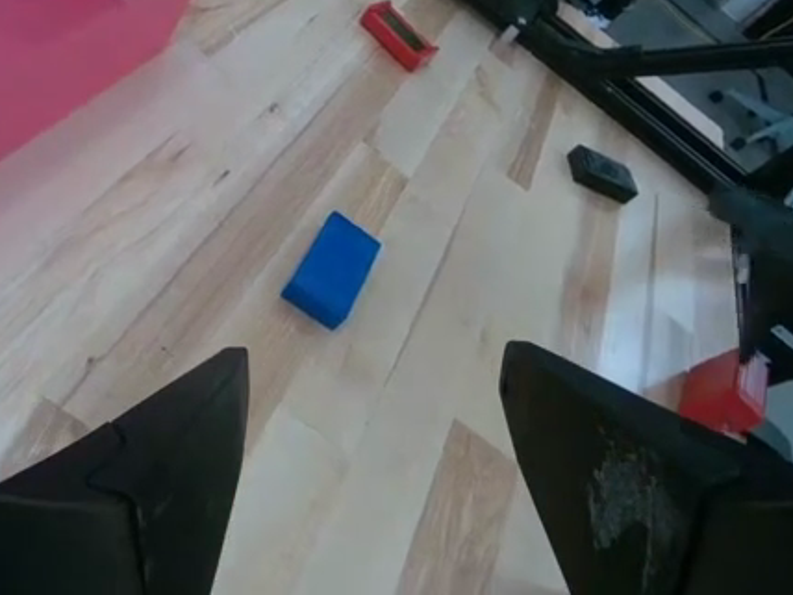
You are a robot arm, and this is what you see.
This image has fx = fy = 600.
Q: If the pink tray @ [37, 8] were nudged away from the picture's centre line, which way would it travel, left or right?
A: left
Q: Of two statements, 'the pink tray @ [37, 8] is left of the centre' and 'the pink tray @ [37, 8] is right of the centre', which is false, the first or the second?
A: the second
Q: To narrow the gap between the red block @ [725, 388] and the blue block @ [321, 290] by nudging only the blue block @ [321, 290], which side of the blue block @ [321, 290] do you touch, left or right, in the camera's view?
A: left
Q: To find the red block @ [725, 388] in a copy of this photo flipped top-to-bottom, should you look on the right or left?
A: right
